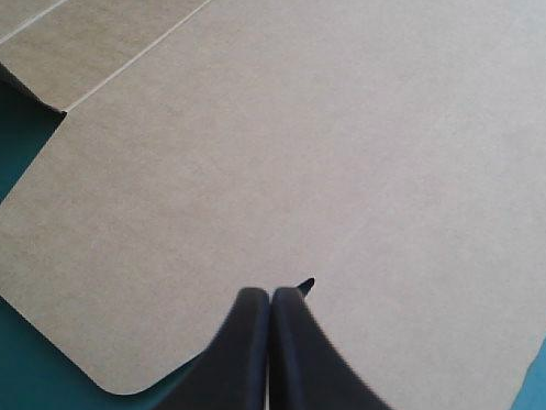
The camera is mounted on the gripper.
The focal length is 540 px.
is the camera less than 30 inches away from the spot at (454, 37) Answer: Yes.
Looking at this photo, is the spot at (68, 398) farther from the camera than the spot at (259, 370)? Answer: Yes.
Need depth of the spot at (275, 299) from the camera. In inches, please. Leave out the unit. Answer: 4.4
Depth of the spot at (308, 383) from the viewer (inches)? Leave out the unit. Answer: 3.2
